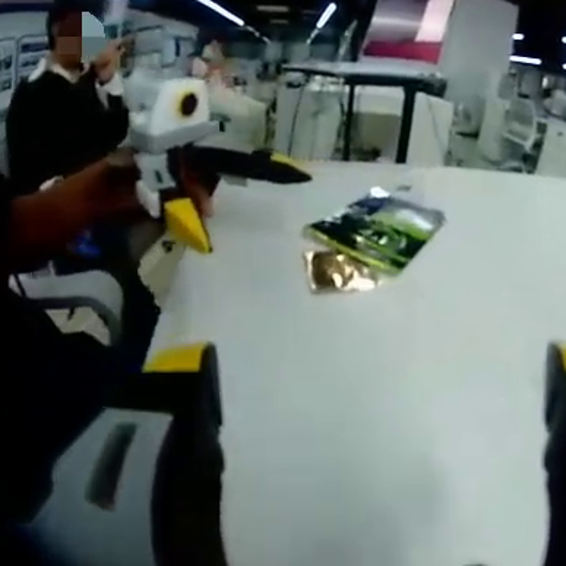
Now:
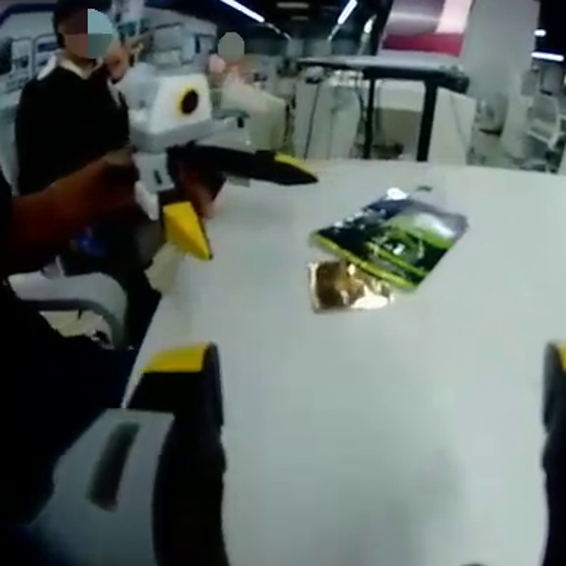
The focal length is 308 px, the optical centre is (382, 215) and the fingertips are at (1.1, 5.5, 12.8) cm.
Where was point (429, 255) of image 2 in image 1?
[410, 245]
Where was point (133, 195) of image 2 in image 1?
[135, 194]
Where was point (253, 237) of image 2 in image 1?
[250, 232]
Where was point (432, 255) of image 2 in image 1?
[413, 245]
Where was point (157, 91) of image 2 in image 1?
[157, 94]
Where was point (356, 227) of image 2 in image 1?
[343, 221]
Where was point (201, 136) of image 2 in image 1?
[198, 138]
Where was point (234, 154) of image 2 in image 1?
[231, 154]
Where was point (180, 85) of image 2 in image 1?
[179, 88]
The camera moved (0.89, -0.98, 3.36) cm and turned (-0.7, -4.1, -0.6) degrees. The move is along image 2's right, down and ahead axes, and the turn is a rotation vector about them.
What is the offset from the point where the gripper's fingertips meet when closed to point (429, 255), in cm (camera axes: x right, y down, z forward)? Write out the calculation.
Match in image 1: (410, 245)
Lens distortion: small
Without the rotation = (410, 245) rotated by (0.7, 4.1, 0.6) degrees = (432, 242)
Shift in y = 242 - 255 = -13 px
Pixels from centre = 242 - 215 = 27 px
Depth = (focal length * move down - pixels from centre * move ahead) / shift = (308 * (-0.98) - 27 * 3.36) / (-13) = (-301.84 - 90.72) / (-13) = -392.56 / (-13) = 30.2 cm
Right of the camera = (x - centre x) * depth / focal length = (429 - 382) * 30.2 / 308 = 4.6 cm
Down from the camera = (y - centre y) * depth / focal length = (255 - 215) * 30.2 / 308 = 3.9 cm
From the fingertips = (right, down, depth) - fingertips = (4.6, 3.9, 30.2) - (1.1, 5.5, 12.8) = (3.5, -1.6, 17.4) cm
Between the fingers? no
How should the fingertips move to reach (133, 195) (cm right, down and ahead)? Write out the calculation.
Match in image 1: (135, 194)
Lens distortion: too large to triangulate
Depth by eye ≈ 20.6 cm
Right of the camera ≈ -21.9 cm
Down from the camera ≈ -1.8 cm
From the fingertips = (right, down, depth) - fingertips = (-21.9, -1.8, 20.6) - (1.1, 5.5, 12.8) = (-23.0, -7.3, 7.8) cm
Between the fingers? no
